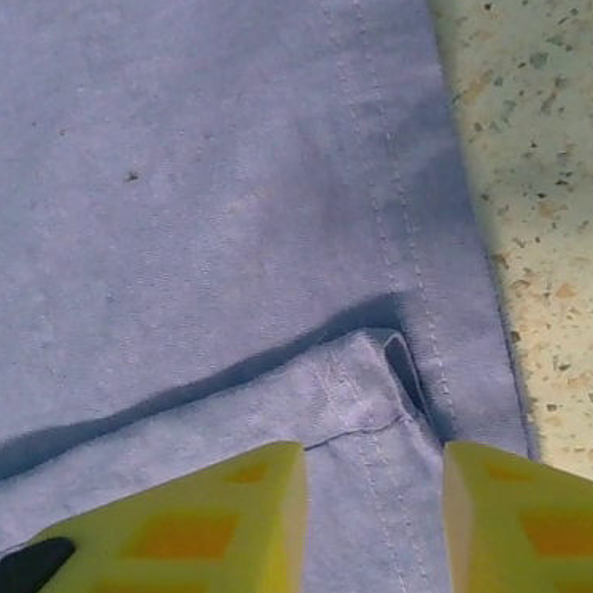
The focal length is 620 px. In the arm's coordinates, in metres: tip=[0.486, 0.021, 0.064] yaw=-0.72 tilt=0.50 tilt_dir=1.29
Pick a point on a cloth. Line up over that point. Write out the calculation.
Cloth: pixel (159, 159)
Going straight down, the gripper lands at: (422, 393)
Gap right in the image ~ -0.064 m
Gap up in the image ~ 0.055 m
Image right, in the arm's axes = (cos(yaw), sin(yaw)) = (cos(-0.72), sin(-0.72)) = (0.752, -0.659)
Image up, in the arm's axes = (-sin(yaw), cos(yaw)) = (0.659, 0.752)
Move = gap right * image right + gap up * image up = -0.064 * (0.752, -0.659) + 0.055 * (0.659, 0.752) = (-0.012, 0.084) m
New position = tip + move = (0.486, 0.021) + (-0.012, 0.084) = (0.474, 0.105) m
Distance to move = sqrt((-0.012)**2 + 0.084**2) = 0.085 m
Lined up before the move (within 0.02 m)? 0.085 >= 0.02, so no
